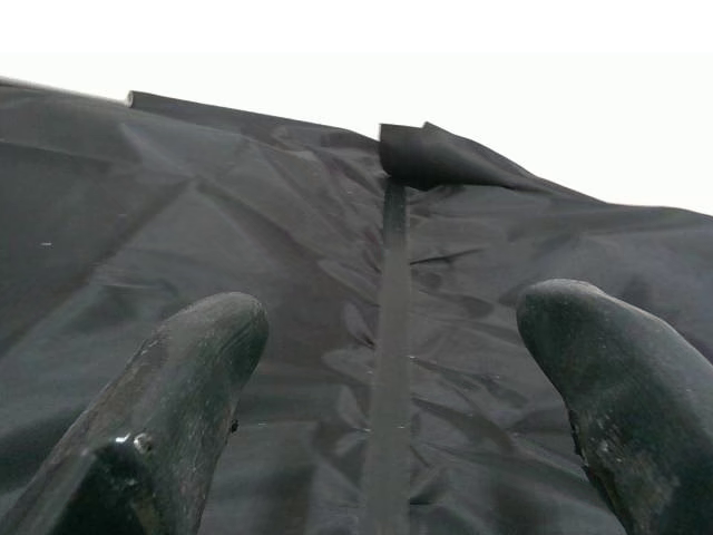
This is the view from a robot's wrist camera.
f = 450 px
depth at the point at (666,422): 61 mm
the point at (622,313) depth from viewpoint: 75 mm
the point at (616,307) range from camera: 78 mm
